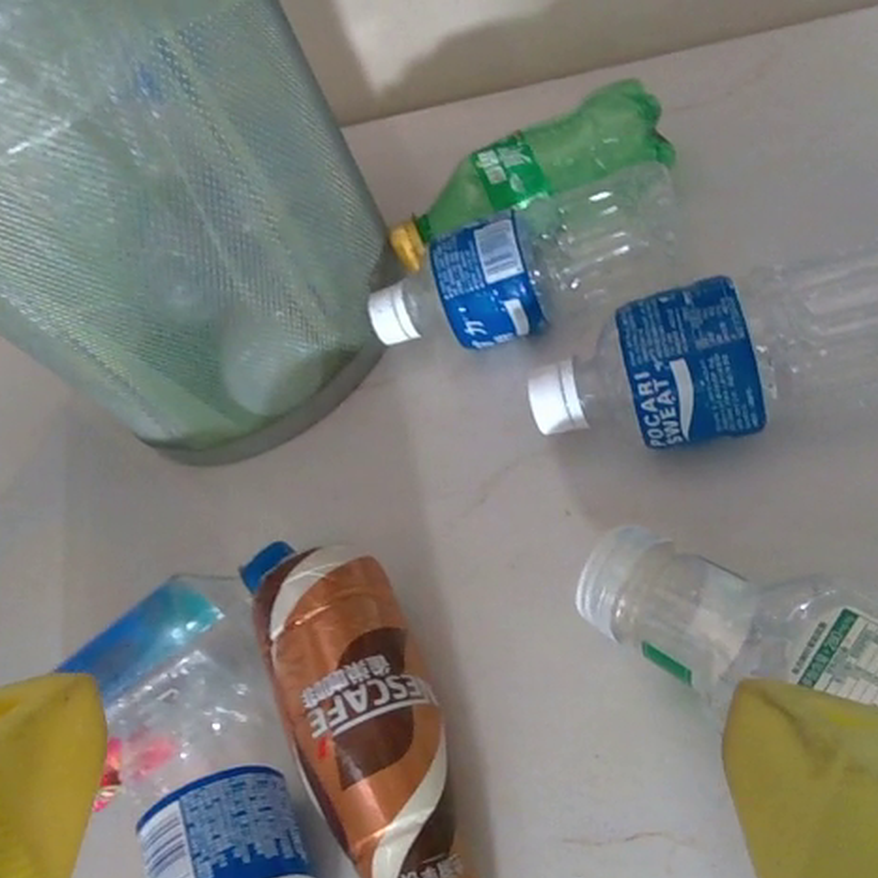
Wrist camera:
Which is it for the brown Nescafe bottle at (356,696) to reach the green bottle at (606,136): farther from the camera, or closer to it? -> farther
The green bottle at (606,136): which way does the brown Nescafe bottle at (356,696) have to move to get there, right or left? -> right
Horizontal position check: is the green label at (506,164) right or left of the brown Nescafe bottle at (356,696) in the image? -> right
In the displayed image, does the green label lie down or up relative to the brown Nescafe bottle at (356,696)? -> up
